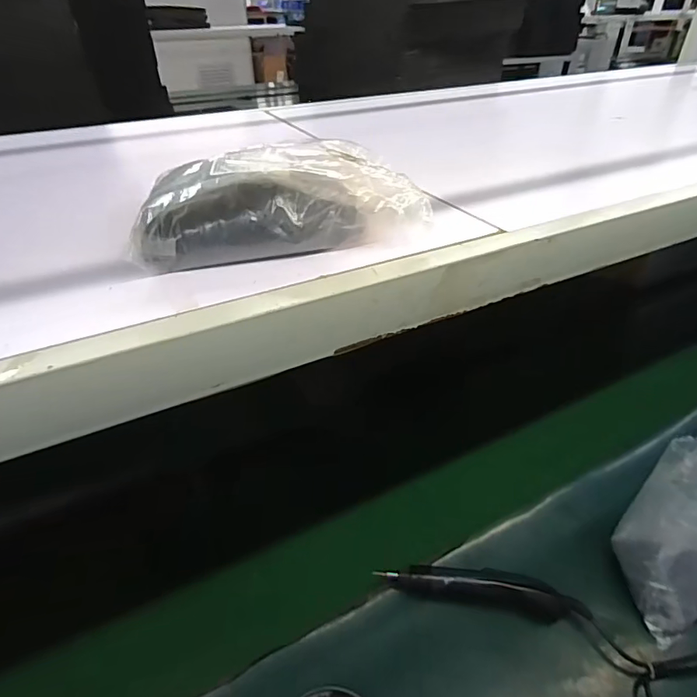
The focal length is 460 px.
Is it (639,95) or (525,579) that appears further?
(639,95)

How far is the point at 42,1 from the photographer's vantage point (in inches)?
36.27

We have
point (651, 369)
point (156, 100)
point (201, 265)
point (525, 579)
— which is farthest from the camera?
point (156, 100)

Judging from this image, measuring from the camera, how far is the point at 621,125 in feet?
4.715

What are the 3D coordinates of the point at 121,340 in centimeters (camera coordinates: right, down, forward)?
(-13.0, -0.5, 26.5)

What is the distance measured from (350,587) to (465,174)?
97.4 cm

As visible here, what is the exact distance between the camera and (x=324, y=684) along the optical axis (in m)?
0.516

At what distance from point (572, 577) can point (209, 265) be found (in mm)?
583

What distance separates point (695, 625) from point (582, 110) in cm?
145.6

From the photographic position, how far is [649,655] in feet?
1.771

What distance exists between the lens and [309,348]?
0.316 m

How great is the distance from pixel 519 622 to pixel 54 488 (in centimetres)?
95.3

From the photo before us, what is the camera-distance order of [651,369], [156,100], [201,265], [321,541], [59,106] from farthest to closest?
1. [156,100]
2. [651,369]
3. [59,106]
4. [321,541]
5. [201,265]

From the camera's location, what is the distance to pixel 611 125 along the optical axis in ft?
4.753

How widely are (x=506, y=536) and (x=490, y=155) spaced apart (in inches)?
37.00

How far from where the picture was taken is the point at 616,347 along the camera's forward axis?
1.257 metres

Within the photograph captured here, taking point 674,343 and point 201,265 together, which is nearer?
point 201,265

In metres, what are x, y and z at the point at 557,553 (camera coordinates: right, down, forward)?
(0.274, 0.269, 0.607)

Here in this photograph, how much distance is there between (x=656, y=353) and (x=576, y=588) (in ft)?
2.935

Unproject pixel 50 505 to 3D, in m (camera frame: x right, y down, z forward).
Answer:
(-0.647, 0.341, 1.004)

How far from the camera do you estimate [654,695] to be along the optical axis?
501 mm

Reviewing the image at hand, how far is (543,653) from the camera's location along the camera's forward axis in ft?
1.812

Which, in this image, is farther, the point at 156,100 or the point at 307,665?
the point at 156,100
